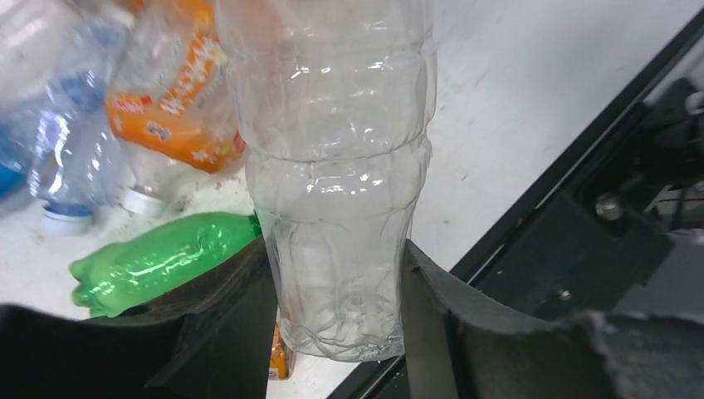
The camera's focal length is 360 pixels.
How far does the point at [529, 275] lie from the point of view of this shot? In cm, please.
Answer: I'd estimate 37.2 cm.
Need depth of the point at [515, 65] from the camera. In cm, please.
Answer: Somewhere near 38.4 cm.
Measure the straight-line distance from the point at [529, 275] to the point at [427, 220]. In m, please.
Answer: About 0.124 m.
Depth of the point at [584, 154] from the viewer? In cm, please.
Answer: About 38.8 cm from the camera.
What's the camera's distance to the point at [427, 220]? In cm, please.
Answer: 36.2 cm from the camera.
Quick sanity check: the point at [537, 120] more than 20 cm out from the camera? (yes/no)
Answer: yes
